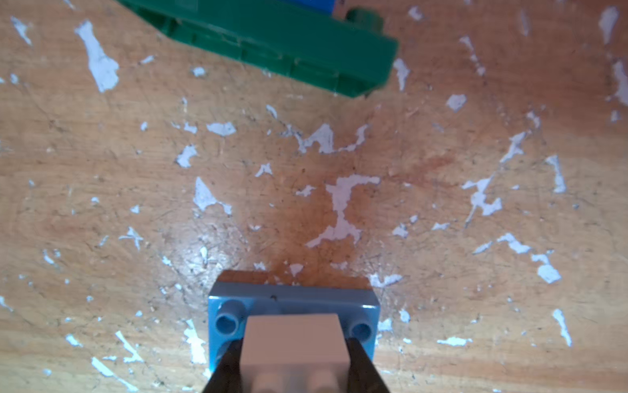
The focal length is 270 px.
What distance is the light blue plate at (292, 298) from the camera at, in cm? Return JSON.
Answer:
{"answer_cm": 9.9}
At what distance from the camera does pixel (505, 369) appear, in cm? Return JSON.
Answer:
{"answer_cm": 12.5}
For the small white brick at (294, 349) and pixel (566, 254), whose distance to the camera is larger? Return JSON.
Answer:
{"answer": "pixel (566, 254)"}
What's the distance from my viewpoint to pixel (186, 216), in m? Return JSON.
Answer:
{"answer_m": 0.099}
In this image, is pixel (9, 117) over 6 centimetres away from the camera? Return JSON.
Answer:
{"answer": true}
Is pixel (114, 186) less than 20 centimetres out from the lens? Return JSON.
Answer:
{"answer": true}
